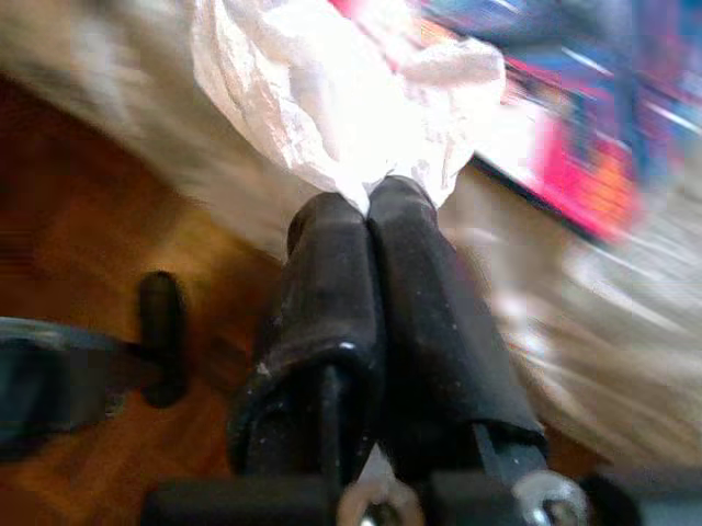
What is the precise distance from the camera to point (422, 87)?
0.365 feet

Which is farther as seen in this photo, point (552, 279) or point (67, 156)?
point (67, 156)

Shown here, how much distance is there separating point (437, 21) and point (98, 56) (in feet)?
0.583

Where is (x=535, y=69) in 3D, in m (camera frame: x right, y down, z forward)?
(0.087, -0.087, 0.201)

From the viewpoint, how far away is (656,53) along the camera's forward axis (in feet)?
0.659

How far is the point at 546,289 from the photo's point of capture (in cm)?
22.7

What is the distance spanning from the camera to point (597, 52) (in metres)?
0.200

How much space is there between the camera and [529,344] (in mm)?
248

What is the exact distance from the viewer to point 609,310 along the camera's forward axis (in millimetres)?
225

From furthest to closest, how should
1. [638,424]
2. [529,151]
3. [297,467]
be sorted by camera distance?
1. [638,424]
2. [529,151]
3. [297,467]

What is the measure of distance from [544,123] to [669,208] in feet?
0.247

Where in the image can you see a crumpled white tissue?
(339, 99)

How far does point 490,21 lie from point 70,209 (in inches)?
35.41

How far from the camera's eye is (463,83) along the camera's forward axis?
11.3cm

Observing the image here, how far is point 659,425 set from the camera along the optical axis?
0.848 feet

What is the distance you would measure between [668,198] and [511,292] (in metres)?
0.085

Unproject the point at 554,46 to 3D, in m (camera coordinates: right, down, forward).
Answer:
(0.096, -0.097, 0.200)

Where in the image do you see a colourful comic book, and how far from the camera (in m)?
(570, 141), 0.203 m

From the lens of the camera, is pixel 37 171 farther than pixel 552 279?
Yes
